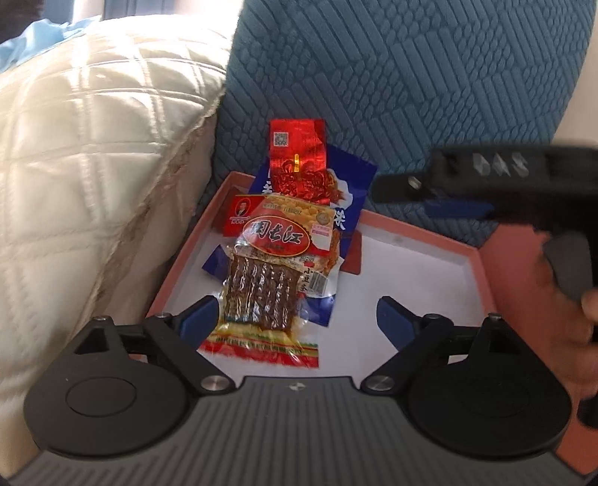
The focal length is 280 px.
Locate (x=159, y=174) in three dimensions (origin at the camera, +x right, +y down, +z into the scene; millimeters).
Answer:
(-77, -32, 133)

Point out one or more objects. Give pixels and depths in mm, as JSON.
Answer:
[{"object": "white floor", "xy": [411, 269], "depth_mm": 294}, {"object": "small red packet", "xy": [237, 213], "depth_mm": 251}, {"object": "white quilted cushion", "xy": [93, 150], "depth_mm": 100}, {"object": "red foil packet", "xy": [295, 157], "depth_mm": 263}, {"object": "blue packet", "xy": [348, 180], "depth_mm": 285}]

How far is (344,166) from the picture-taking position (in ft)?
0.928

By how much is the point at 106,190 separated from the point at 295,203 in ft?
0.571

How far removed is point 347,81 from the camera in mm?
226

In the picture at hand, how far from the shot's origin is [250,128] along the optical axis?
0.252 meters

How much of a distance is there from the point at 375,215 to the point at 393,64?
15.9cm

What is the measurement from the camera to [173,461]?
0.034 m

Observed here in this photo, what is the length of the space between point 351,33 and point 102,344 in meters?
0.260

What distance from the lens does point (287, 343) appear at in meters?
0.199

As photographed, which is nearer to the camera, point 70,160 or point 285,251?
point 70,160

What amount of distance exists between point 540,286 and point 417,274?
0.518 feet

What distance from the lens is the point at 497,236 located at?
32.7cm

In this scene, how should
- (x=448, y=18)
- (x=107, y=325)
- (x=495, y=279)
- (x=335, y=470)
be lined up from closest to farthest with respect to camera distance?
(x=335, y=470) < (x=107, y=325) < (x=448, y=18) < (x=495, y=279)

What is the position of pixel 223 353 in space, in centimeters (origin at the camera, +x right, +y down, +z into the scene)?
(-5.8, 8.4, 18.3)

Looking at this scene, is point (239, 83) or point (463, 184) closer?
point (463, 184)

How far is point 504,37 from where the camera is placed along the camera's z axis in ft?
0.527

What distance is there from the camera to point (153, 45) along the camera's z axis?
0.171 meters
